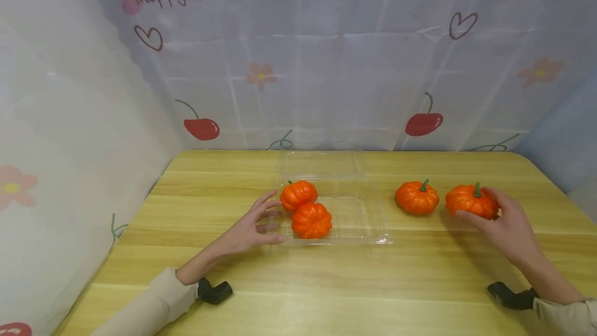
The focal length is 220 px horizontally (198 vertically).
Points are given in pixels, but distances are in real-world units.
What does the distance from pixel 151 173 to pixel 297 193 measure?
0.404 meters

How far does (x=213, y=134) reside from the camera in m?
0.649

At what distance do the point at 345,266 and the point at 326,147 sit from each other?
1.196 feet

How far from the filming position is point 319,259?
1.420 ft

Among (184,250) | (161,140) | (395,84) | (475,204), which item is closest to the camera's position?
(475,204)

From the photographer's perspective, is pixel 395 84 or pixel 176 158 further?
pixel 176 158

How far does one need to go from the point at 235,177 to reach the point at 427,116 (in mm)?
536

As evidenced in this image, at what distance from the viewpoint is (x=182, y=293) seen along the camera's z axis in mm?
331

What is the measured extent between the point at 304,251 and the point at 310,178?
203 millimetres

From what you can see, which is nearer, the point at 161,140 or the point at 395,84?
the point at 395,84

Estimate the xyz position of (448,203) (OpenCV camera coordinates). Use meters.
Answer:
(0.298, 0.077, 0.436)

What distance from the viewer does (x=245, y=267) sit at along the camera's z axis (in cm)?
42.9

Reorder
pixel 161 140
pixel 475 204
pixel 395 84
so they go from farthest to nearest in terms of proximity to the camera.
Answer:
pixel 161 140, pixel 395 84, pixel 475 204

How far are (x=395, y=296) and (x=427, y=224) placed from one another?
18.2cm

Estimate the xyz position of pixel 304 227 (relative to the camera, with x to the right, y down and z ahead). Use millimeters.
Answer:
(15, 125, 422)

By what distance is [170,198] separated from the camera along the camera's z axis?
0.563 m

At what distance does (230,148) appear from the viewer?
2.239ft

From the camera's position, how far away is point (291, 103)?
1.857 feet

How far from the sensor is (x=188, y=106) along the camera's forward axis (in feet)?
1.891

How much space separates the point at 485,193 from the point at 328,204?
298 millimetres

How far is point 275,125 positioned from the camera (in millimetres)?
619

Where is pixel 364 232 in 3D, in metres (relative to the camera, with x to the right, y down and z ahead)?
(0.141, 0.149, 0.460)
